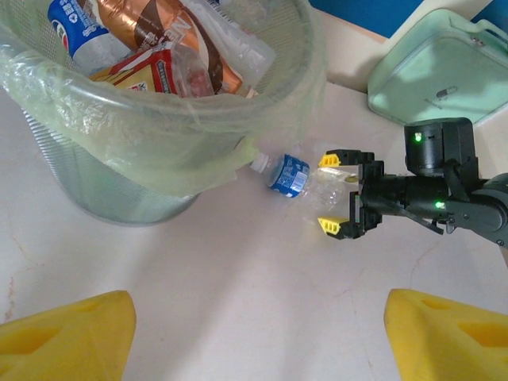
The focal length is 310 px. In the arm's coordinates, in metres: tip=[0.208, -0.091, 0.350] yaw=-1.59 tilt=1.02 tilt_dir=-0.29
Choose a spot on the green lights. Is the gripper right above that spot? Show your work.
Green lights: at (416, 136)
Going straight down, the gripper lands at: (144, 348)
Gap right in the image: about 0.254 m
Gap up in the image: about 0.222 m
Image right, in the arm's axes = (cos(yaw), sin(yaw)) = (cos(-1.59), sin(-1.59)) = (-0.019, -1.000)
Image up, in the arm's axes = (-sin(yaw), cos(yaw)) = (1.000, -0.019)
Move = gap right * image right + gap up * image up = 0.254 * (-0.019, -1.000) + 0.222 * (1.000, -0.019) = (0.217, -0.258) m
New position = tip + move = (0.208, -0.091) + (0.217, -0.258) = (0.425, -0.349) m
Distance to move = sqrt(0.217^2 + (-0.258)^2) = 0.337 m
Lined up (within 0.02 m)? 0.337 >= 0.02, so no
